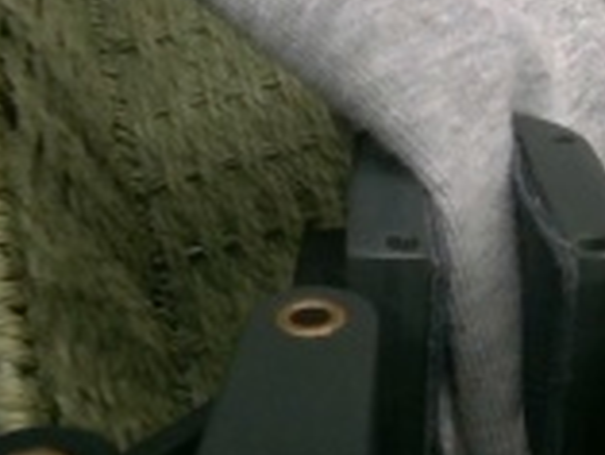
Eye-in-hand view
(1) Tell me which of the spot at x=175, y=341 and the spot at x=418, y=321 sits nearer to the lens. Answer in a sentence.
Solution: Pretty sure it's the spot at x=418, y=321.
(2) From the camera, how far is the spot at x=132, y=302? Tell me briefly.
Solution: Somewhere near 19.7 cm.
(3) Which is the more faraway one, the spot at x=499, y=321 or the spot at x=82, y=28? Answer in a sentence.
Solution: The spot at x=82, y=28 is the farther one.
(4) How much distance separates the camera from the spot at x=252, y=210? Tell me briefly.
Solution: Roughly 23.7 cm from the viewpoint.
(5) So how far away from us is the spot at x=59, y=187 in this picture? Tell me briefly.
Solution: Estimated at 15.8 cm.
